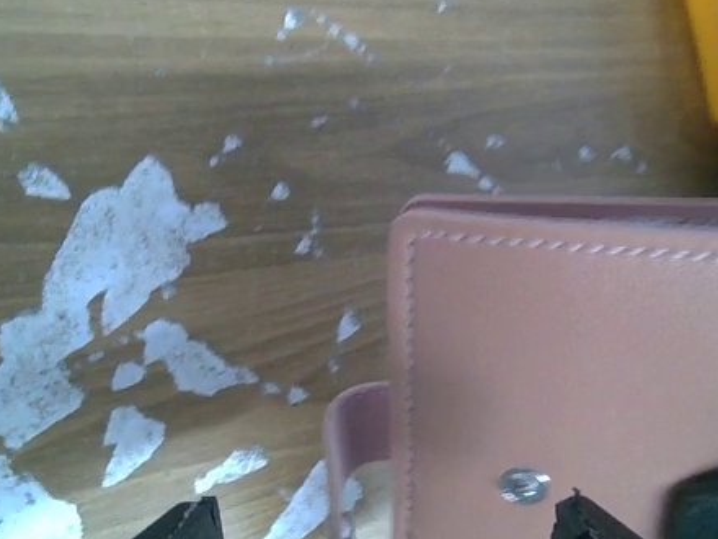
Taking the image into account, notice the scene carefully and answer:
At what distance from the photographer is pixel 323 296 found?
0.181m

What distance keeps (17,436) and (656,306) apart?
0.427 feet

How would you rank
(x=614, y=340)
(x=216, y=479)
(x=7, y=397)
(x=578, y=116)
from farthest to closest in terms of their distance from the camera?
(x=578, y=116) > (x=216, y=479) > (x=7, y=397) > (x=614, y=340)

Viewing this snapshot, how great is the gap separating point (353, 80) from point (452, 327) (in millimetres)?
112

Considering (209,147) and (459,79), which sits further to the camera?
(459,79)

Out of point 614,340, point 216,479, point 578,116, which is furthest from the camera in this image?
point 578,116

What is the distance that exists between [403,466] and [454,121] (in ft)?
0.433

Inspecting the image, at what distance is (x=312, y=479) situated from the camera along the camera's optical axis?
17.2 cm

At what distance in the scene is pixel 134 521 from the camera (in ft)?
0.482

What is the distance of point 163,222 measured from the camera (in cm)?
16.1

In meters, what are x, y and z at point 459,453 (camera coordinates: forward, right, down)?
(0.116, 0.019, 0.034)

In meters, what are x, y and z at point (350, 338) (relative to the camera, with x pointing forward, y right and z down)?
(0.184, -0.002, 0.020)

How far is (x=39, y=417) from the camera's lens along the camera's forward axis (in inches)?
5.52

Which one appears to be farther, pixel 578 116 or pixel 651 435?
pixel 578 116

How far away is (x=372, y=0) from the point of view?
205 mm

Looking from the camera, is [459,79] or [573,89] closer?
[459,79]

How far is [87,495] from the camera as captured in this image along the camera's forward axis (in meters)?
0.143

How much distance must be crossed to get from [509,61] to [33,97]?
159mm

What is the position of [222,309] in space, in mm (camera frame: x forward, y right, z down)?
(166, -35, 10)

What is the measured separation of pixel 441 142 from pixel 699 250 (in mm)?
124

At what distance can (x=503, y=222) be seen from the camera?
103 millimetres

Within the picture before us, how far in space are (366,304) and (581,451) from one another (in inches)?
3.50

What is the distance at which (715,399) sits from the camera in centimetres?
10.4
